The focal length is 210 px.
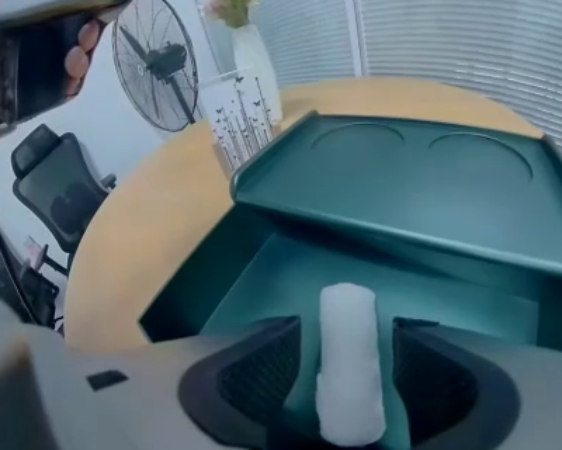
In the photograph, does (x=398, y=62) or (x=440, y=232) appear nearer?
(x=440, y=232)

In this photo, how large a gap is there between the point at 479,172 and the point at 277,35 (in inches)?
43.99

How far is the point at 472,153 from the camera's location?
0.369 ft

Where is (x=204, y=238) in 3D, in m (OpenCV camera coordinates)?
(-0.057, 0.010, 0.161)

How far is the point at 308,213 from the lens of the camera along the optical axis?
5.28 inches

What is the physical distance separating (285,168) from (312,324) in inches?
4.85

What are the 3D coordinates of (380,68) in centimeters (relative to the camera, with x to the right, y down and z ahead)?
(32.1, -57.0, 59.0)

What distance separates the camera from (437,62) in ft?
1.40

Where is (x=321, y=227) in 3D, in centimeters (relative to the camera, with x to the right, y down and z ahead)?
(2.6, 0.1, 13.8)

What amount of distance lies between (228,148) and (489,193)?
0.32m

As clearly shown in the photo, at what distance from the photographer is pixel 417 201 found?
0.349 feet

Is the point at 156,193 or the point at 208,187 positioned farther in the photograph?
the point at 156,193

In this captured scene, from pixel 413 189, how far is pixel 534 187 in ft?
0.29

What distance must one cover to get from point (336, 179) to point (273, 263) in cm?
9.5

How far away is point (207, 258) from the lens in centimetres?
16.6

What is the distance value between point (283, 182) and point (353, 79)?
2.426ft

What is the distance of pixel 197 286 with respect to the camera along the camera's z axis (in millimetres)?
165

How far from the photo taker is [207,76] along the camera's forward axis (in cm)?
137.2

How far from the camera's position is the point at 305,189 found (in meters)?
0.15

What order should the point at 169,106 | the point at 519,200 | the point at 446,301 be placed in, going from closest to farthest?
the point at 519,200 → the point at 446,301 → the point at 169,106

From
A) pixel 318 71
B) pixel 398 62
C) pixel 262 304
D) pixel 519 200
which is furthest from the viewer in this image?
pixel 318 71

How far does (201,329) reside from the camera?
0.579 feet

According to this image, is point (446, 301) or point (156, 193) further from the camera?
point (156, 193)
